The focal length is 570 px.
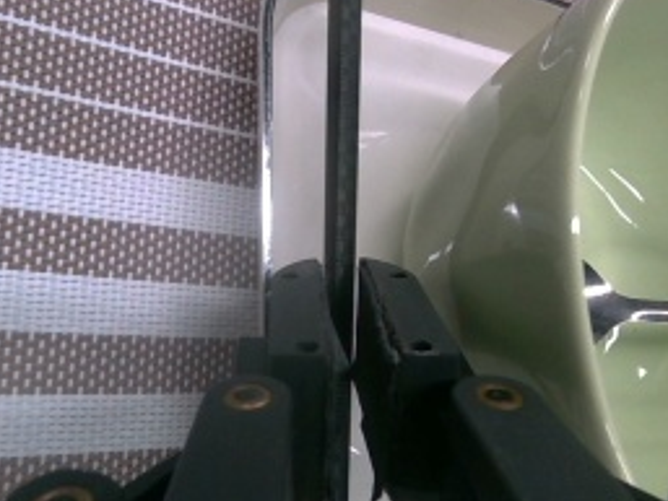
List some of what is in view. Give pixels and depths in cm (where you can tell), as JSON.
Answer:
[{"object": "small white tray", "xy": [284, 118], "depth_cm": 13.1}, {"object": "chopstick", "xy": [339, 118]}]

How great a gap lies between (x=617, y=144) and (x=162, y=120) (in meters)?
0.118

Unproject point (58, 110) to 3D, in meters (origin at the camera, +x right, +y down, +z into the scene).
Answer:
(-0.053, -0.027, 0.105)

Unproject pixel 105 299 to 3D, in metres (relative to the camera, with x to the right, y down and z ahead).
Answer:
(-0.045, 0.010, 0.107)

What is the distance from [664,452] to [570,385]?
0.300 ft

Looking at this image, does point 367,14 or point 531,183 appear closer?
point 531,183

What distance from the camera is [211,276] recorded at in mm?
119

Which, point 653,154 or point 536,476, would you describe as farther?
point 653,154

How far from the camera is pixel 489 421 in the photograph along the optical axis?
65 millimetres

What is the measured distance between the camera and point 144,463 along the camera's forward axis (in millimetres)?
108

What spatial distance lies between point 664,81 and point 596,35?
7.2 centimetres

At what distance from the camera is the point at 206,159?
121 mm

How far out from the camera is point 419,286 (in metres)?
0.091

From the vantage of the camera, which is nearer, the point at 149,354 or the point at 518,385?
the point at 518,385

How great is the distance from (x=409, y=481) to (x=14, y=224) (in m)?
0.081

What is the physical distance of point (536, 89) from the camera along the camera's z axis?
3.57 inches

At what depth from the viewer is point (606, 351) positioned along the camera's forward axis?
0.164 m

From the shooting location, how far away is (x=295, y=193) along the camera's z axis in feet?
0.427
